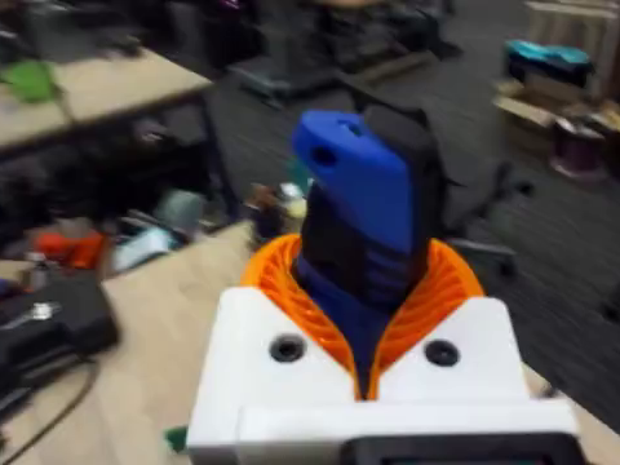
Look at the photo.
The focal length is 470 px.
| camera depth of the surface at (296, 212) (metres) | 1.1 |
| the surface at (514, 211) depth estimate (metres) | 2.6 |
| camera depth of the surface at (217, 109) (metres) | 4.4 |
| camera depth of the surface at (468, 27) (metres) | 5.8 |
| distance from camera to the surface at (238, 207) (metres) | 2.9 |
